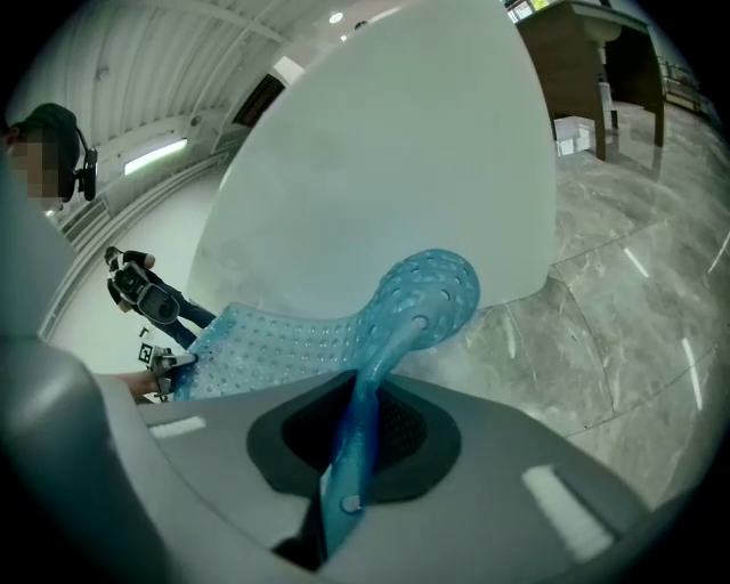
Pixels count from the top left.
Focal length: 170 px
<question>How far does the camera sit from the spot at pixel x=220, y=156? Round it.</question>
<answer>285 cm</answer>
